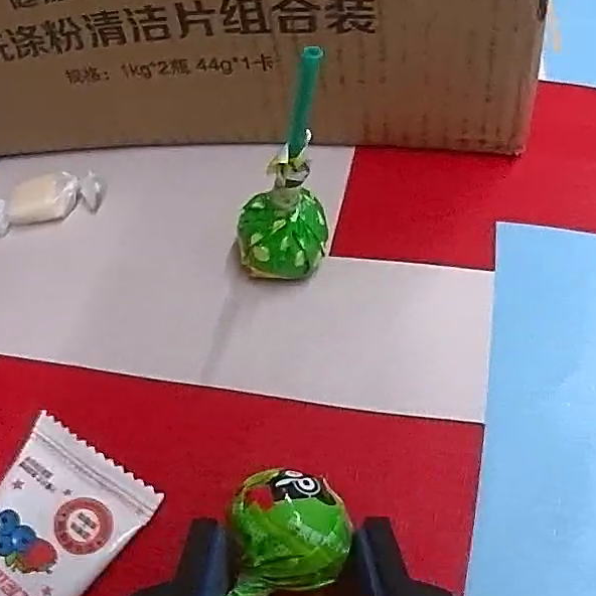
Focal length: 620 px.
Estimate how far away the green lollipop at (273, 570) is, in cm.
12.0
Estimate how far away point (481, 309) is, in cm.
15.9
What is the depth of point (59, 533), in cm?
13.5
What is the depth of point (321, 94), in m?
0.179
